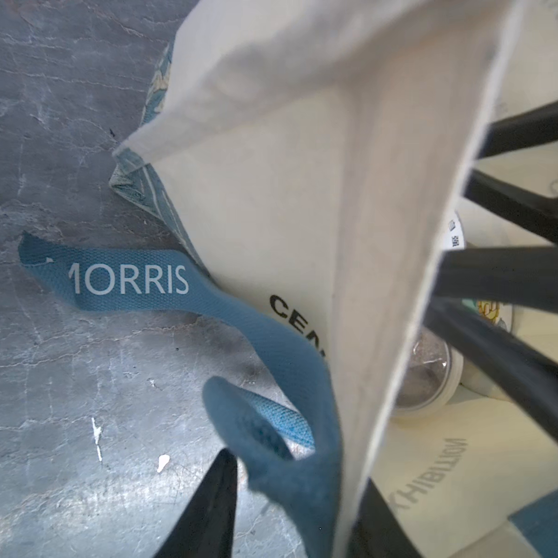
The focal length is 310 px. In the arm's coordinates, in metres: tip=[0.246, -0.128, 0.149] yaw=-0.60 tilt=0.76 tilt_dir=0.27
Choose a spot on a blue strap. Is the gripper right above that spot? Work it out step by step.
Blue strap: pixel (104, 280)
Spot straight below the gripper: (174, 375)
Error right in the picture ≈ -0.045 m
Error up in the picture ≈ 0.061 m
Picture right, in the arm's axes = (cos(yaw), sin(yaw)) = (cos(-0.60), sin(-0.60)) = (0.825, -0.565)
Picture up, in the arm's axes = (-sin(yaw), cos(yaw)) = (0.565, 0.825)
Move = error right × picture right + error up × picture up = -0.045 × (0.825, -0.565) + 0.061 × (0.565, 0.825) = (-0.003, 0.076) m
Target = tip + move = (0.246, -0.128) + (-0.003, 0.076) = (0.243, -0.052) m
Length of the move = √((-0.003)² + 0.076²) = 0.076 m
Lined up (within 0.02 m)? 0.076 ≥ 0.02, so no
